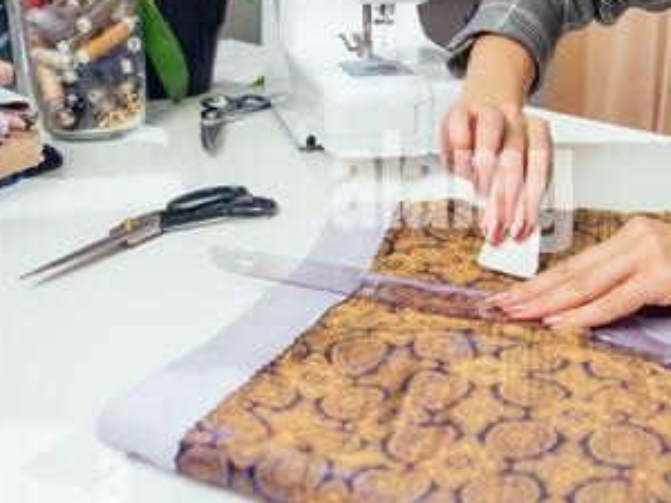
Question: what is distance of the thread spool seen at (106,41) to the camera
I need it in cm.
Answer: about 150.4 centimetres

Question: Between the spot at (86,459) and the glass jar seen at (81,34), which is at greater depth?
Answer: the glass jar seen at (81,34)

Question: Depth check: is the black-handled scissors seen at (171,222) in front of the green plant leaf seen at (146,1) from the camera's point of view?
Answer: yes

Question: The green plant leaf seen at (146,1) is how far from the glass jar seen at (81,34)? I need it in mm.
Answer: about 74 millimetres

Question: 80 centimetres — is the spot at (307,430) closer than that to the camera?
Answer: no

